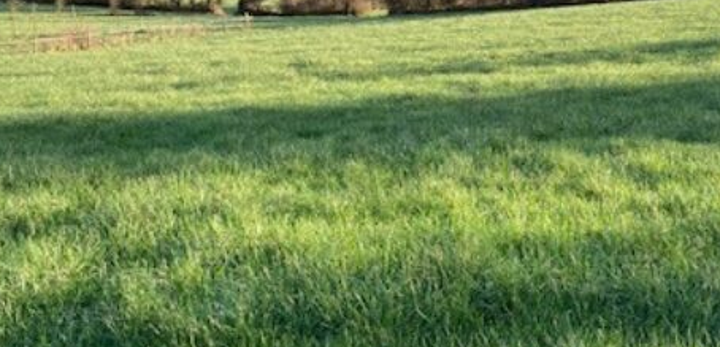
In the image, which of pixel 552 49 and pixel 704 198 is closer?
pixel 704 198

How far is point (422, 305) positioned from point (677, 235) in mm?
1920

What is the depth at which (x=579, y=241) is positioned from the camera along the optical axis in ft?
18.4

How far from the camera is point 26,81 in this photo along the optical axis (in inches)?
1038

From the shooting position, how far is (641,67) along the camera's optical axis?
20416 millimetres

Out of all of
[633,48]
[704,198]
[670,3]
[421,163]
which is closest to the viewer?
[704,198]

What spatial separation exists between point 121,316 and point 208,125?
9466 millimetres

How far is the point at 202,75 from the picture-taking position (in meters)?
24.5

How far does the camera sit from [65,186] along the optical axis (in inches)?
327

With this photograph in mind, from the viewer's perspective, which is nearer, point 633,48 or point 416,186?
point 416,186

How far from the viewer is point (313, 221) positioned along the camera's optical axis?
649 cm

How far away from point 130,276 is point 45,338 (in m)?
0.83

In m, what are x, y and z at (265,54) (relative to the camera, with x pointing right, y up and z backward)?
(-3.03, 3.86, -31.69)

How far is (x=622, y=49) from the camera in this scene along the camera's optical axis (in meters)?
24.3

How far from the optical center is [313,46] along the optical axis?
3525cm

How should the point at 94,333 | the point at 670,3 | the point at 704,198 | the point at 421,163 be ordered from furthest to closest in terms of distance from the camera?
the point at 670,3 > the point at 421,163 > the point at 704,198 > the point at 94,333

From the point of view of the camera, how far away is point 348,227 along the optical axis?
6187 mm

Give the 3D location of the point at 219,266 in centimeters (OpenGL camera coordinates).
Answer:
(-77, -52, -546)

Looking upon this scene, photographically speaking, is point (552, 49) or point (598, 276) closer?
point (598, 276)

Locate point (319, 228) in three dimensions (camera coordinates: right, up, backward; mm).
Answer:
(-250, -350, -6151)

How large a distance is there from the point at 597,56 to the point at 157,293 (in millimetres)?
19770

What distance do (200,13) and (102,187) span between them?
2805 inches

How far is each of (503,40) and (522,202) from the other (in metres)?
24.9
